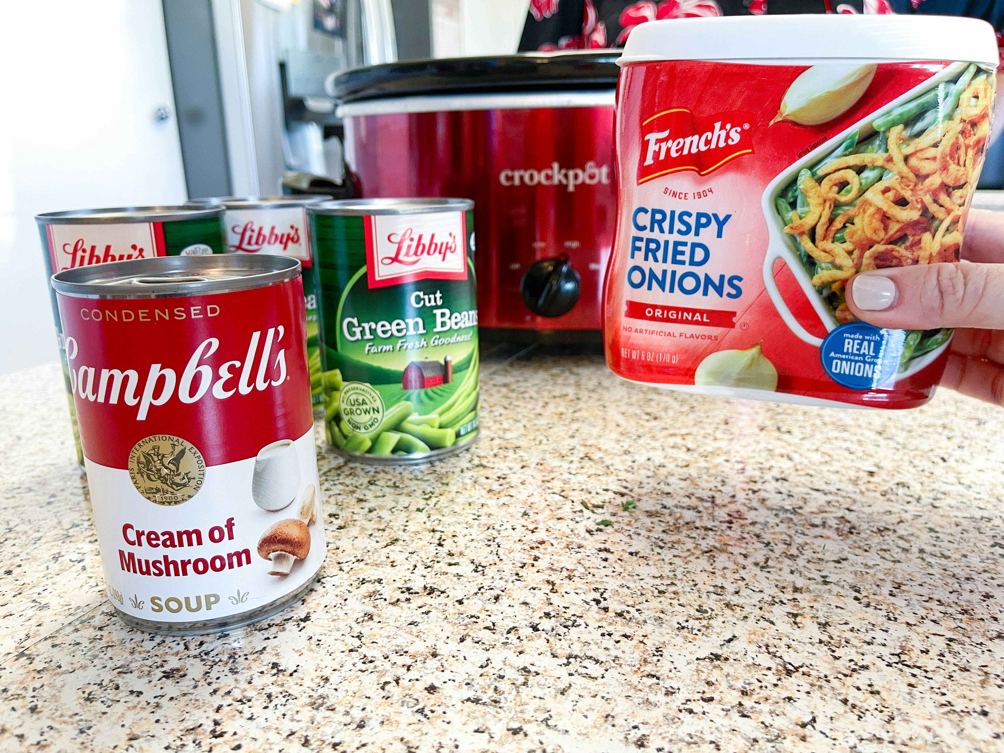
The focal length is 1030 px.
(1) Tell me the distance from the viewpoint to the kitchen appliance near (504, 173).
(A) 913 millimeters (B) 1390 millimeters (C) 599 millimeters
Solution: (C)
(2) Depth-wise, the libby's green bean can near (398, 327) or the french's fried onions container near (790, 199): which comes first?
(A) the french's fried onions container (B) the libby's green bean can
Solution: (A)
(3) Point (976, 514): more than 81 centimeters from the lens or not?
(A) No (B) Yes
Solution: (A)
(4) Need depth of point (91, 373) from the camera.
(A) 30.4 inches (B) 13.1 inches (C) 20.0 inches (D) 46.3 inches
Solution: (B)
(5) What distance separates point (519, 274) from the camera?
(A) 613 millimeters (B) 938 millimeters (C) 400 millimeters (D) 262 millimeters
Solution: (A)
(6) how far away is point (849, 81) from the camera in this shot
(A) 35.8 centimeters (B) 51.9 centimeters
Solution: (A)
